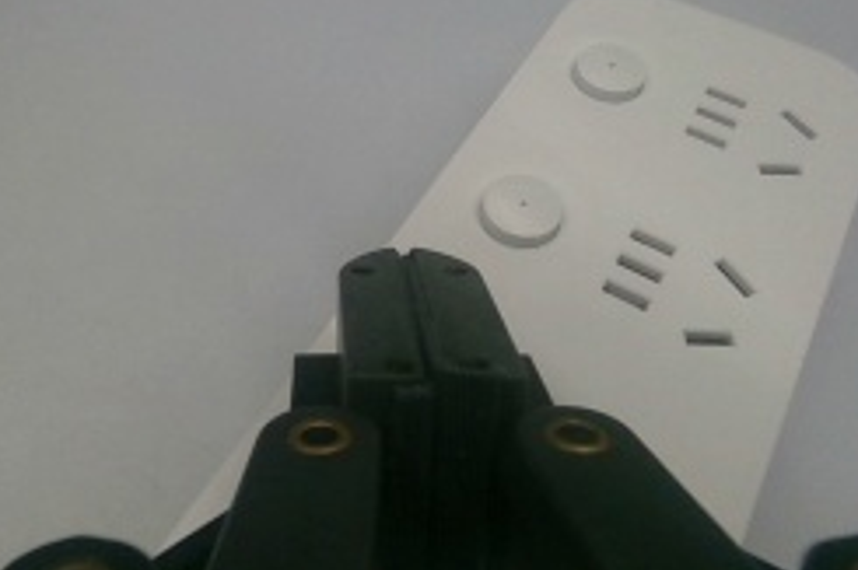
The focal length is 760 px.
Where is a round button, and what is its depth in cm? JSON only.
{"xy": [520, 208], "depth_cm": 13.6}
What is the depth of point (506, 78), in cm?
20.4
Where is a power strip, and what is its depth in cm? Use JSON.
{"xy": [646, 190], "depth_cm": 14.0}
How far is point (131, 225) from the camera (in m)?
0.177
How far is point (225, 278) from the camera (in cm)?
16.9
